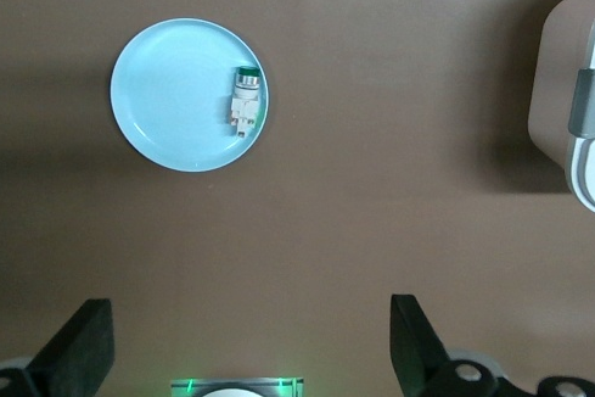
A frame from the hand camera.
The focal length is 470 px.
hand lateral shift for the blue plate at pixel (173,74) (centimetres): left 12.2
up-down alignment to the blue plate at pixel (173,74), tool frame (centimetres): up 9.1
the blue plate at pixel (173,74) along-axis offset from the gripper tips (centimetres): 40.6
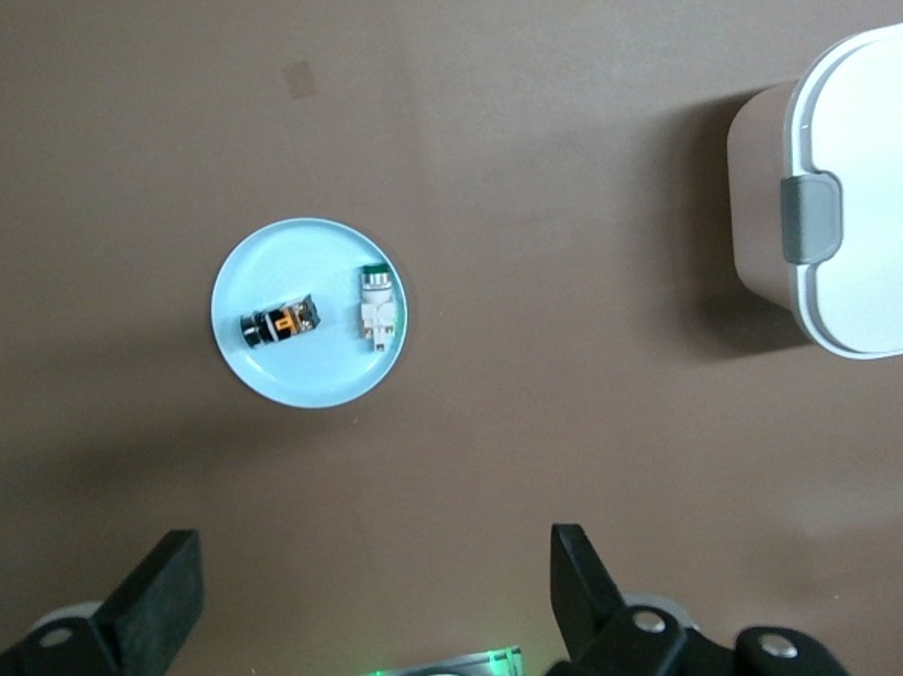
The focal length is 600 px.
hand lateral shift for the blue plate at pixel (326,366) (centimetres): left 8.1
the blue plate at pixel (326,366) along-axis offset from the gripper tips (centimetres): 42.4
